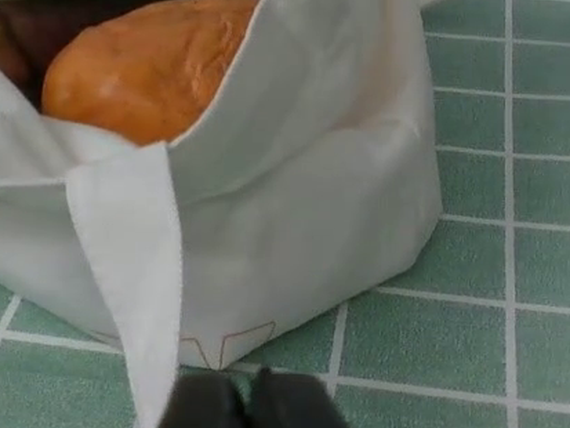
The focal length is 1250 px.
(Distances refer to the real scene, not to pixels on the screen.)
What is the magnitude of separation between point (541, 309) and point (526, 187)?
62mm

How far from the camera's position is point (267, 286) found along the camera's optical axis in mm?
338

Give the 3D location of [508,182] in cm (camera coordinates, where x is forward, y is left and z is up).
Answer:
(43.3, -7.6, 1.1)

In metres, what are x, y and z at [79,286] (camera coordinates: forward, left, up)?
(0.323, 0.053, -0.019)

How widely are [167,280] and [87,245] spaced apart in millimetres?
20

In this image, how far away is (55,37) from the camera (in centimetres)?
38.0

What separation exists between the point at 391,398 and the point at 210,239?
0.071m

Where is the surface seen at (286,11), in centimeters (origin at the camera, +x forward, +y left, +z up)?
(31.5, 0.0, 5.1)

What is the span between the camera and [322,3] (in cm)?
32.6

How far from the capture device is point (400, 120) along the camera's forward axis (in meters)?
0.355

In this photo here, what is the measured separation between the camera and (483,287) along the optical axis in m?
0.389

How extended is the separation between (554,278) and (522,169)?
0.186 ft

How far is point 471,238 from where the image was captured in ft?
1.334

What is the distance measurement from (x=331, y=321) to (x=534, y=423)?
6.3 centimetres

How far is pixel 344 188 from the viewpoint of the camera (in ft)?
1.120

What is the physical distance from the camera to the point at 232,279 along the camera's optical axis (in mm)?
329

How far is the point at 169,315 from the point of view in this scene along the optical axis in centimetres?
27.3

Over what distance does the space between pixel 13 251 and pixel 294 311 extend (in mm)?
81
